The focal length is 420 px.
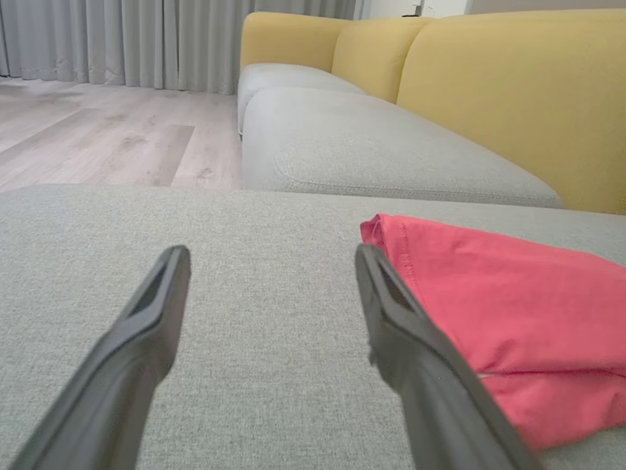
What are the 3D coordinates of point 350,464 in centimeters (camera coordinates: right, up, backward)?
(1.7, -10.8, -19.7)

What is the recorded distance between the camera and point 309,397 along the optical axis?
8.79 inches

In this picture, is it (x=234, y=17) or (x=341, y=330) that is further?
(x=234, y=17)

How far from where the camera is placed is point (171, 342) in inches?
3.25

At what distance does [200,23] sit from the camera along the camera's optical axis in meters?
3.308

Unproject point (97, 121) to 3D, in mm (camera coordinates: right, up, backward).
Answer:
(-1193, 628, -2168)

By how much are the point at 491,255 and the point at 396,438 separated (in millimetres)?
148

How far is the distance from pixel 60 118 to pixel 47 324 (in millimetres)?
2376

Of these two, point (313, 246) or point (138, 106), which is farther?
point (138, 106)

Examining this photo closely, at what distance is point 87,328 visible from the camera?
240mm

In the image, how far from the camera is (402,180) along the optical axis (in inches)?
27.96

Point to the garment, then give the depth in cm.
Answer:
(561,330), 25.5 cm

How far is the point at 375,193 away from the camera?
0.693 m

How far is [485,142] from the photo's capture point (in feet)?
3.605

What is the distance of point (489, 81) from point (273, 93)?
66.5cm

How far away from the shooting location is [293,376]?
0.233m

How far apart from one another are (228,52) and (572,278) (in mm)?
3642

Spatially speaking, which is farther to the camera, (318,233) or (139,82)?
(139,82)
